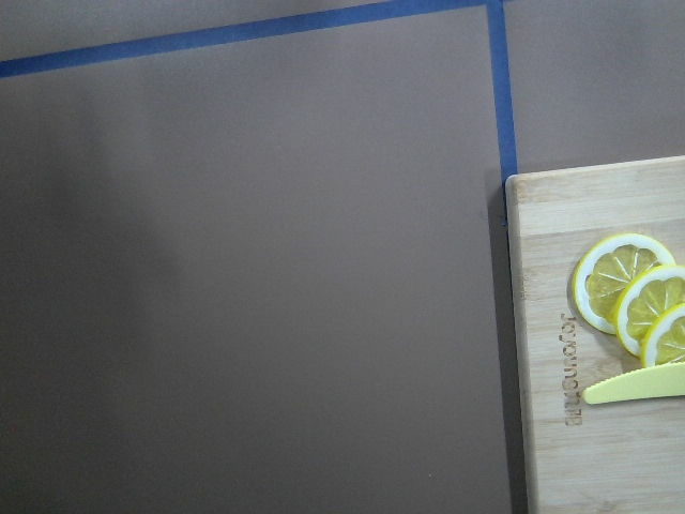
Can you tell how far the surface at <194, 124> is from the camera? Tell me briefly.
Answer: Roughly 304 millimeters from the viewpoint.
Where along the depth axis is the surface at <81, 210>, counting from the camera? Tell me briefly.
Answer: Roughly 312 millimeters.
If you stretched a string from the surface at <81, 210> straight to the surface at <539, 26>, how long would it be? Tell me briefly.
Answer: ~298 millimeters
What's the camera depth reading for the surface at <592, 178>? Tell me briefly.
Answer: About 283 millimeters.
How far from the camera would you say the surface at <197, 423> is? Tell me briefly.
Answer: Around 322 millimeters.
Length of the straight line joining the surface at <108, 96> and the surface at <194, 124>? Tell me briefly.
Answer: roughly 56 millimeters
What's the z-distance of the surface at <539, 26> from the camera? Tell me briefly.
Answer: Looks like 289 millimeters.
